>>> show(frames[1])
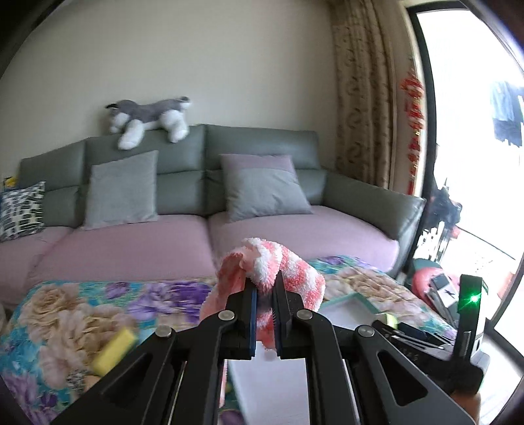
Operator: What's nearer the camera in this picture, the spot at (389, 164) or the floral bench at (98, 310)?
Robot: floral bench at (98, 310)
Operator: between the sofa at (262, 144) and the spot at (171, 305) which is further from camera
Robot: sofa at (262, 144)
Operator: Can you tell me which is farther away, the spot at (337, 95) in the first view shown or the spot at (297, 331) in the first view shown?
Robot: spot at (337, 95) in the first view shown
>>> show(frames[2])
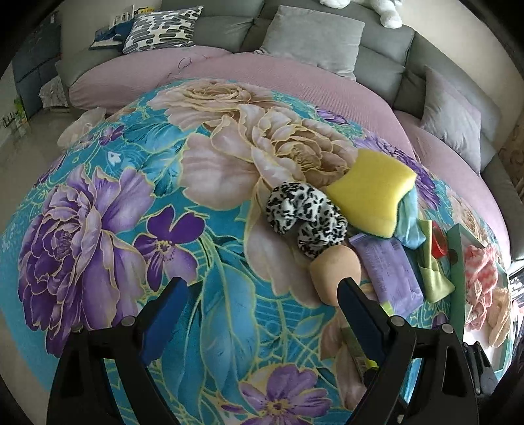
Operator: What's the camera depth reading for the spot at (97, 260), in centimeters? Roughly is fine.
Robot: 13
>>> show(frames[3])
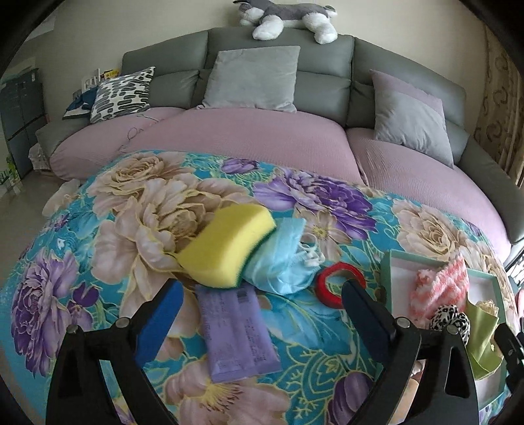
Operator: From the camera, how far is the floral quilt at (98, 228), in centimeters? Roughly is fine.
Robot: 24
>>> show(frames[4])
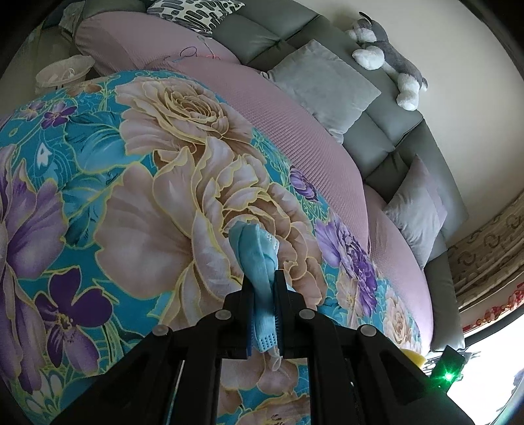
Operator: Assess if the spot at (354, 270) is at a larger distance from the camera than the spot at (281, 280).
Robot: Yep
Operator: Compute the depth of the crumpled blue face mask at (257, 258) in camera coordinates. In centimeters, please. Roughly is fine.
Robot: 10
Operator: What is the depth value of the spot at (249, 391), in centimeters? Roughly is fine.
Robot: 13
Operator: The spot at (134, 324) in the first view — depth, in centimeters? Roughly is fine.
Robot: 30
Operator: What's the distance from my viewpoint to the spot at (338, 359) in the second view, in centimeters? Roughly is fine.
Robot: 13
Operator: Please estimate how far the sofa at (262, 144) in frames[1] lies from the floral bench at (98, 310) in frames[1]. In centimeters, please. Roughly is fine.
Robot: 113
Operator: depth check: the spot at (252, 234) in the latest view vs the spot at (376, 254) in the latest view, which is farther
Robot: spot at (376, 254) in the latest view
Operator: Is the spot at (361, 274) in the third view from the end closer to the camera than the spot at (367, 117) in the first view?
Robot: Yep
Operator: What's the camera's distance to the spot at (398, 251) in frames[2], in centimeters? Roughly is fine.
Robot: 17
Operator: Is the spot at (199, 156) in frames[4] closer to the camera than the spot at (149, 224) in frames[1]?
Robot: Yep
